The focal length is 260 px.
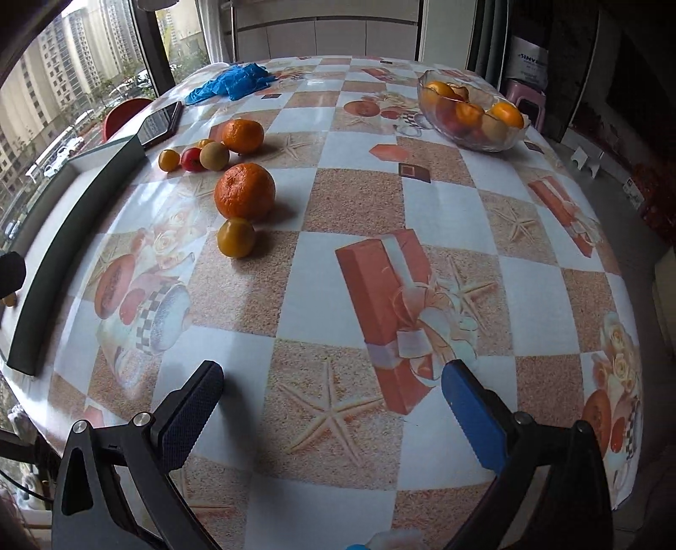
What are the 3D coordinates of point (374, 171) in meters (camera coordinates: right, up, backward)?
(0.033, 0.089, -0.180)

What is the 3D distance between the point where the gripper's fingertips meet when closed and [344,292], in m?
0.04

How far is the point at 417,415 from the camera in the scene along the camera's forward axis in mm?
103

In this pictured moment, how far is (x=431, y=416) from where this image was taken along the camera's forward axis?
10.2 cm

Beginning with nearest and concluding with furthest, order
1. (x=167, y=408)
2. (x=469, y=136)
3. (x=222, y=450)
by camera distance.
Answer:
1. (x=167, y=408)
2. (x=222, y=450)
3. (x=469, y=136)

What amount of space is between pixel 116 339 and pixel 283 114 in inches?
10.71

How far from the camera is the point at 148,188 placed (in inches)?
7.60

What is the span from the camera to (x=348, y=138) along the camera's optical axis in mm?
207

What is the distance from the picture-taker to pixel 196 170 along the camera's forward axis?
0.633ft

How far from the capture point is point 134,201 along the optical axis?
18.6cm

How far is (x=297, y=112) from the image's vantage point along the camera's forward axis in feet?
0.80

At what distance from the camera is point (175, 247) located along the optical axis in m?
0.15

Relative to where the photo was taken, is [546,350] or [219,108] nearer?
[546,350]

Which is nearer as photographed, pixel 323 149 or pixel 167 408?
pixel 167 408

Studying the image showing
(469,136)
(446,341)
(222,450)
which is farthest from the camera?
(469,136)

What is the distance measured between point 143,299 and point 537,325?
24.6 cm

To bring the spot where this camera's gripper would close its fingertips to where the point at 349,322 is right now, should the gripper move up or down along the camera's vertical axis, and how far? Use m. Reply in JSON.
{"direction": "up", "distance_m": 0.021}

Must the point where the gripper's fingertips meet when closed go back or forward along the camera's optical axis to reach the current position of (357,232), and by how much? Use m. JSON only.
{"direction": "forward", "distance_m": 0.022}

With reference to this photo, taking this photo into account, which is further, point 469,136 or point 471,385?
point 469,136

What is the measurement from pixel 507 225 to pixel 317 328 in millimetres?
154

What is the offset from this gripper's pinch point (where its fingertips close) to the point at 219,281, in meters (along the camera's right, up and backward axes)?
(-0.065, 0.041, -0.010)

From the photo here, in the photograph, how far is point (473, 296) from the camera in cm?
13.0

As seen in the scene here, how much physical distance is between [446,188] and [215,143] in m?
0.19

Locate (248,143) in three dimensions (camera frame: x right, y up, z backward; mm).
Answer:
(-69, 121, -184)

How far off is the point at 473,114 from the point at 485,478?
0.840 ft

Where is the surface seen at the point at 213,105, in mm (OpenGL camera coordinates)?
(-177, 274, -287)

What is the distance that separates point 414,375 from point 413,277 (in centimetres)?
5.3
